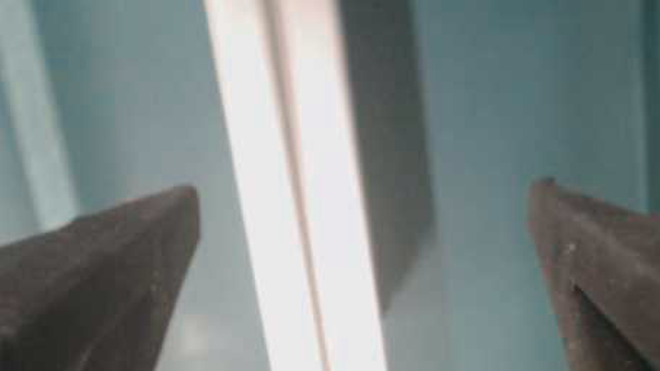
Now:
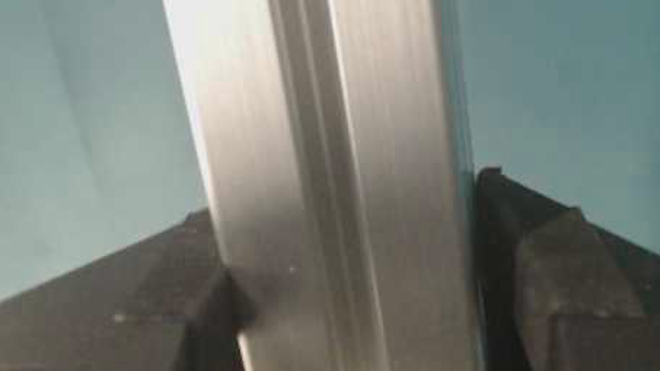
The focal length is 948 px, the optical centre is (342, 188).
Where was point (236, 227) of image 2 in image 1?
moved
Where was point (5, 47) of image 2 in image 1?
out of view
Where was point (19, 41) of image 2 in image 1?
out of view
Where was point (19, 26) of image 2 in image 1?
out of view
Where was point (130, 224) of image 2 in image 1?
out of view
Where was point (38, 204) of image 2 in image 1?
out of view
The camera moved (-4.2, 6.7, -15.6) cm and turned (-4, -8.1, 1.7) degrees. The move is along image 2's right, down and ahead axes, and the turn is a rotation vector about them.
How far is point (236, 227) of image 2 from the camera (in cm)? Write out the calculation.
In image 1: it moved, so can't triangulate
Estimated depth ≈ 11.3 cm
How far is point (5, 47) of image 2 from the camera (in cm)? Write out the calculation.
In image 1: out of view, so can't triangulate
Estimated depth ≈ 47.7 cm
